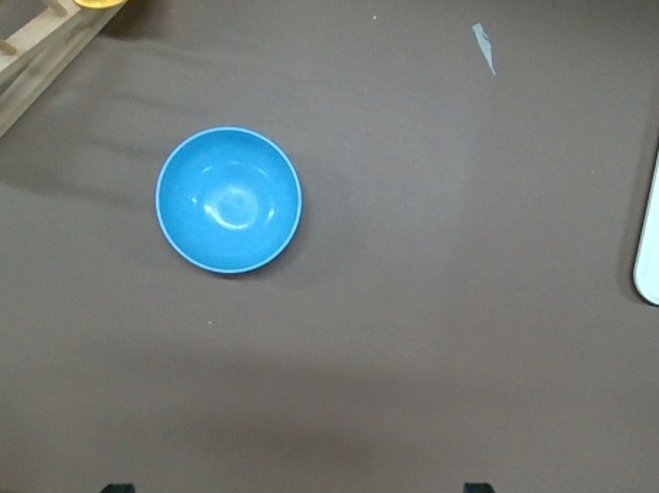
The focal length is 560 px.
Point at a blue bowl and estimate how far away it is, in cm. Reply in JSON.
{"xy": [228, 186], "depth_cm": 55.2}
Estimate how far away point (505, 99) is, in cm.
57.1
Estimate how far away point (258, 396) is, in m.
0.580
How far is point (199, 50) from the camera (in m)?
0.555
